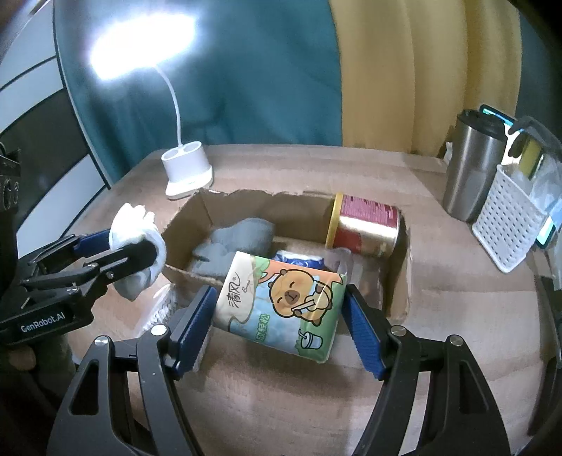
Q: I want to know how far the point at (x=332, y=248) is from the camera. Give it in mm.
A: 195
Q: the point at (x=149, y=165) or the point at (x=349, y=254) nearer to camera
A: point at (x=349, y=254)
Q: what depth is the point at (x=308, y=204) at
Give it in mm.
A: 237
